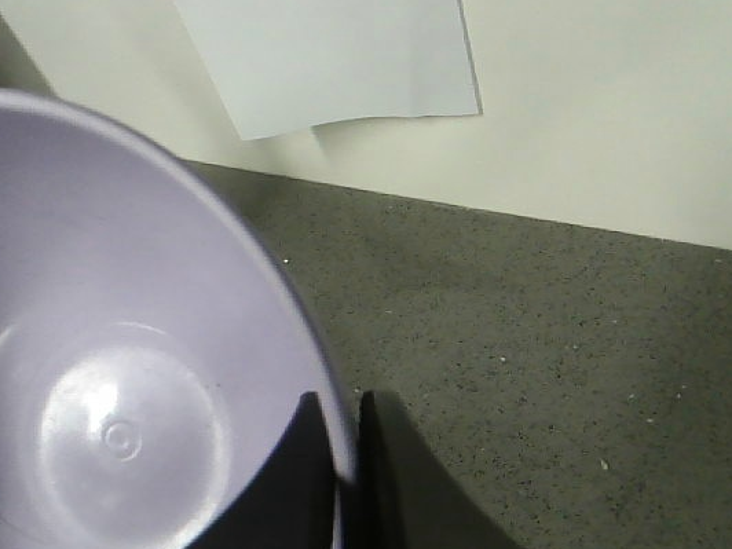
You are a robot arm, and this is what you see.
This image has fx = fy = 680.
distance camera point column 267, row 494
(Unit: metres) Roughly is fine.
0.08 m

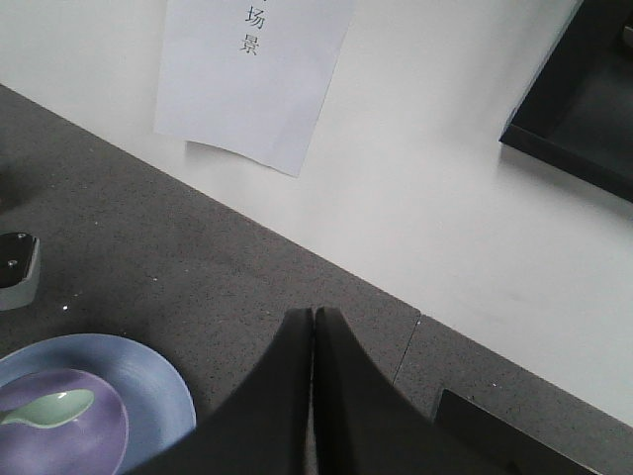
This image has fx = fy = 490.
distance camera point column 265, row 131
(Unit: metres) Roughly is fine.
0.65 m

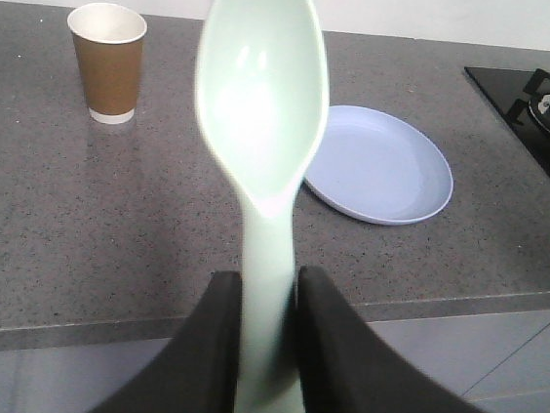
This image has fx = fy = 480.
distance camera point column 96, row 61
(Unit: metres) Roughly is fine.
0.55 m

